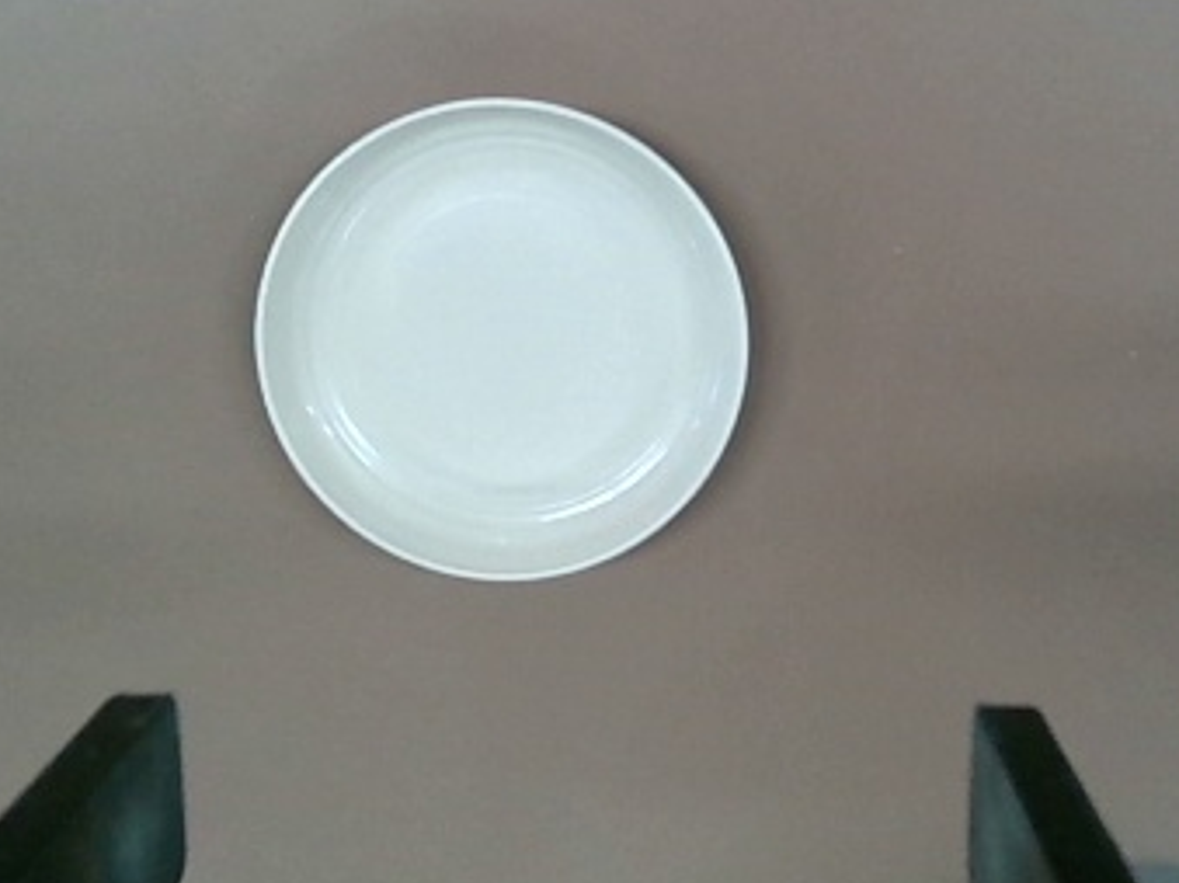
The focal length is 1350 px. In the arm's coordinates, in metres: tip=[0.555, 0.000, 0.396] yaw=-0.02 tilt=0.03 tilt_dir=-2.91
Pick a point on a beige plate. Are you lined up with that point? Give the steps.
Beige plate: pixel (502, 335)
Spot straight below the gripper: (668, 274)
Gap right in the image ≈ -0.070 m
Gap up in the image ≈ -0.025 m
Image right, in the arm's axes = (cos(yaw), sin(yaw)) = (cos(-0.02), sin(-0.02)) = (1.000, -0.020)
Image up, in the arm's axes = (-sin(yaw), cos(yaw)) = (0.020, 1.000)
Move = gap right × image right + gap up × image up = -0.070 × (1.000, -0.020) + (-0.025) × (0.020, 1.000) = (-0.071, -0.024) m
Goal = tip + move = (0.555, 0.000) + (-0.071, -0.024) = (0.484, -0.024) m
Length of the move = √((-0.071)² + (-0.024)²) = 0.075 m
Lined up (within 0.02 m)? 0.075 ≥ 0.02, so no
